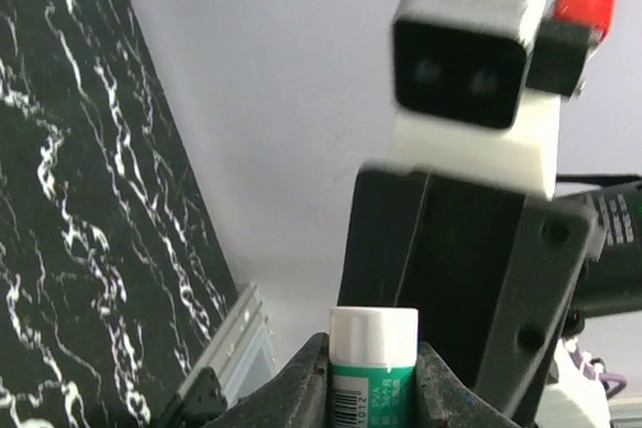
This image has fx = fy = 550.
<question>Could you tell me the width of the small white cap? Reply in plain English.</question>
<answer>To fit around the small white cap, the fingers should spread 0.5 inches.</answer>
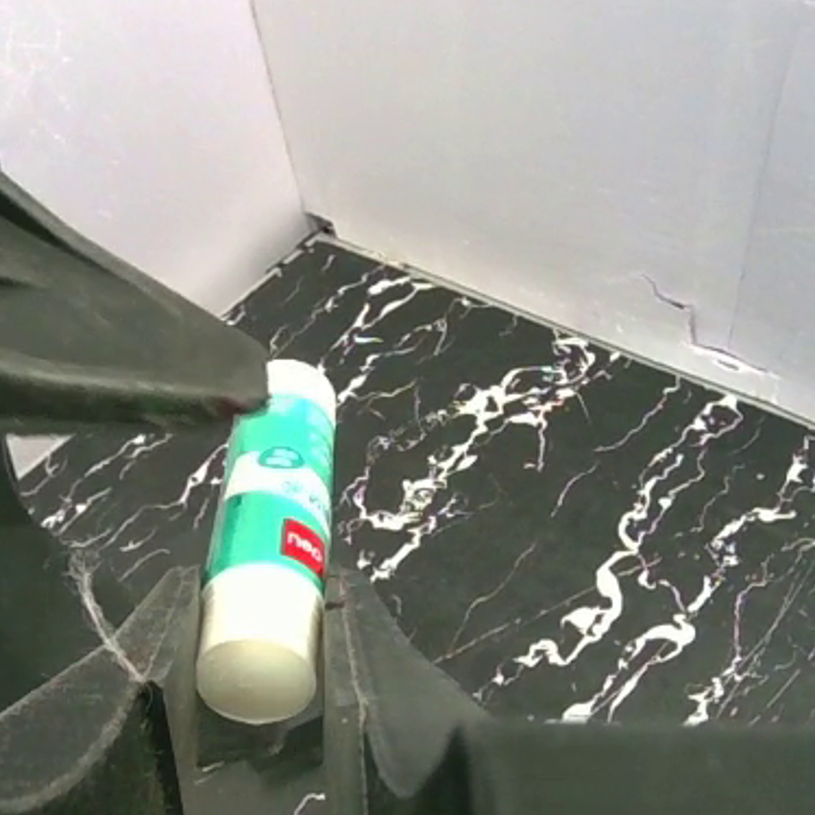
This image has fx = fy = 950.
<question>Could you tell me the width of the glue stick? Reply in plain English.</question>
<answer>To fit around the glue stick, the fingers should spread 0.7 inches.</answer>
